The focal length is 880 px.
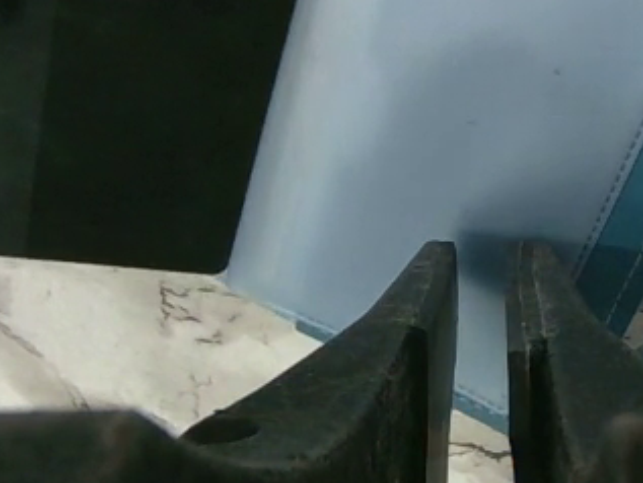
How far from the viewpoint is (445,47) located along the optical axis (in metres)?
0.138

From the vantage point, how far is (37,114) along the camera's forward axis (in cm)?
15.3

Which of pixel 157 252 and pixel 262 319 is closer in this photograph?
pixel 157 252

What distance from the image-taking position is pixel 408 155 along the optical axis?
149mm

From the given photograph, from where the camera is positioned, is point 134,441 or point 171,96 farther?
point 171,96

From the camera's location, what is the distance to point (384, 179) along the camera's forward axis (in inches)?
6.02

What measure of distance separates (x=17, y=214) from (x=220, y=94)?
40 millimetres

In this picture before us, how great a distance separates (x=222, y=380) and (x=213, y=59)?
8.2 centimetres

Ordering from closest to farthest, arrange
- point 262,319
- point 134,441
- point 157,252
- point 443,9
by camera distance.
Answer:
point 134,441 < point 443,9 < point 157,252 < point 262,319

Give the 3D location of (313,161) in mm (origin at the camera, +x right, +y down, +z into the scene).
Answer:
(-1, -14, 157)

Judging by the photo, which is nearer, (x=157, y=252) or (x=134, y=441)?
(x=134, y=441)

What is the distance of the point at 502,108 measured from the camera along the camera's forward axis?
0.138m

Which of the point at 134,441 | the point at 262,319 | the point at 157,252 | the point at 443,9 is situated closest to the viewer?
the point at 134,441

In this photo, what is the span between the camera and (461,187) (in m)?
0.147

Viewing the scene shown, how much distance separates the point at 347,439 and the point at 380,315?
0.128 ft

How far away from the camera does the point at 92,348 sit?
221 mm

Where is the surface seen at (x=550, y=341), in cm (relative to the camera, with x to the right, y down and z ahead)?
(2.5, 1.1, 9.6)

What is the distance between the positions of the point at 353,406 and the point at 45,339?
0.522ft

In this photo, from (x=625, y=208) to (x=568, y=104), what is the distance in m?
0.019

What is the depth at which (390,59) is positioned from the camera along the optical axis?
0.467 feet

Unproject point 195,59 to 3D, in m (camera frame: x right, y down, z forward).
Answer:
(-0.020, -0.030, 0.149)

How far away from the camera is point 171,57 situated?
148 mm
